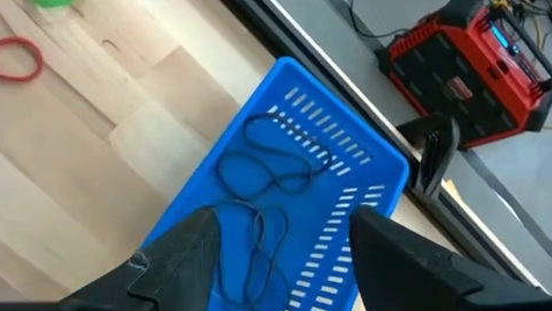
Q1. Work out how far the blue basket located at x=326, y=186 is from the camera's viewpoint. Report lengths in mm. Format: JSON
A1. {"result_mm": 285}

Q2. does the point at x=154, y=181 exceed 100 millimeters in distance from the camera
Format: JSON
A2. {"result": true}

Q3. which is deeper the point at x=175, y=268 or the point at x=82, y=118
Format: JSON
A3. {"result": "point at x=82, y=118"}

